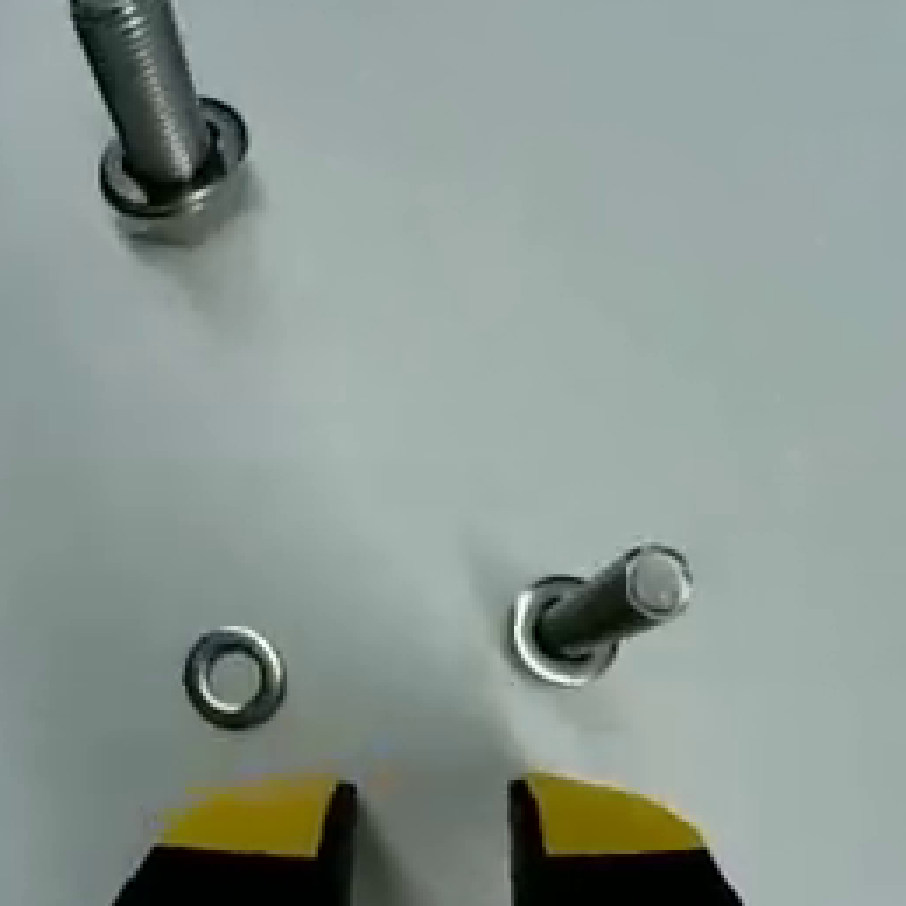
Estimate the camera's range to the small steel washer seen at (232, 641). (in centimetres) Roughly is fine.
The camera is 13 centimetres from the small steel washer seen at (232, 641).
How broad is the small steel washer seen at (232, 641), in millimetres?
20 millimetres, roughly.
